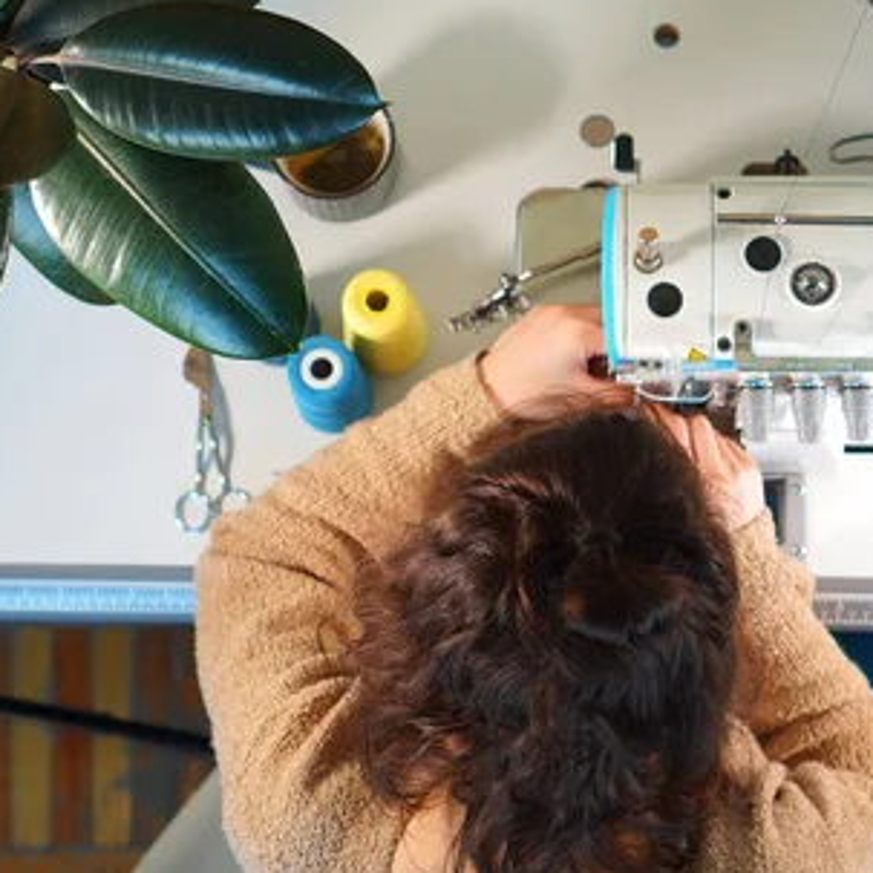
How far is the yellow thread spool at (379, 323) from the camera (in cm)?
127.5
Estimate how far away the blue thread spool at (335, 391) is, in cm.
128.4
